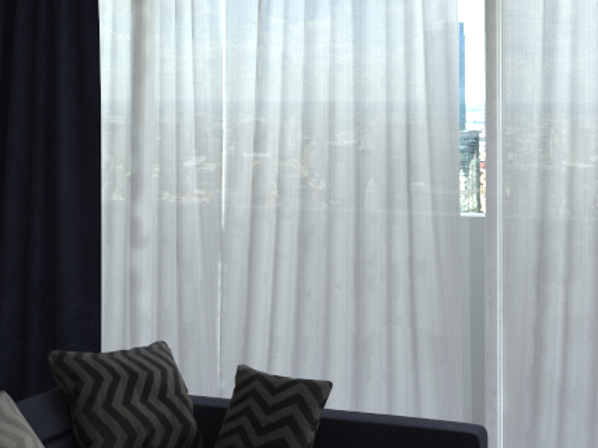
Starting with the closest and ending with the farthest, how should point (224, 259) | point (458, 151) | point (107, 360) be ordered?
point (107, 360)
point (458, 151)
point (224, 259)

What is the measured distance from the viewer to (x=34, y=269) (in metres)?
6.04

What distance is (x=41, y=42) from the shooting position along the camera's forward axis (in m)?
5.96

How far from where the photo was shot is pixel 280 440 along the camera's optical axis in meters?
4.89

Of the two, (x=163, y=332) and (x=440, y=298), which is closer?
(x=440, y=298)

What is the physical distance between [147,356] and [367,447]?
0.94 m

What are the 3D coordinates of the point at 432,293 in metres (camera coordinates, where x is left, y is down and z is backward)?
(-0.58, 0.29, -5.56)

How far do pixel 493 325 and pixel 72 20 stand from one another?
96.2 inches

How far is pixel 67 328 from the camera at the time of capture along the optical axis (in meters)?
5.99

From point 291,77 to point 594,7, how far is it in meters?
1.37

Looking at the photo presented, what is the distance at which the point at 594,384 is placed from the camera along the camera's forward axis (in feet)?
17.3

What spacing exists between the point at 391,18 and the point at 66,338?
7.12 ft

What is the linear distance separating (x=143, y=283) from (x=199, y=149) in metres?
0.70

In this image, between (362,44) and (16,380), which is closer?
(362,44)

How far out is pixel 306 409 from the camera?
16.2 ft

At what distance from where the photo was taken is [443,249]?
18.0 feet

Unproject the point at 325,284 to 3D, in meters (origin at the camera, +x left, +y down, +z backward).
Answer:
(-0.12, 0.27, -5.67)

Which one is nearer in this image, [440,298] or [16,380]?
[440,298]

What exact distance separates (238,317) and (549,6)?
1.99 metres

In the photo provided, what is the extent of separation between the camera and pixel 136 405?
16.1 ft

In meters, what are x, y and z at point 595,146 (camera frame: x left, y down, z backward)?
(-1.22, -0.33, -5.22)

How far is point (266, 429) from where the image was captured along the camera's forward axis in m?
4.92

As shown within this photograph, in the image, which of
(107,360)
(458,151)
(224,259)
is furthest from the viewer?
(224,259)
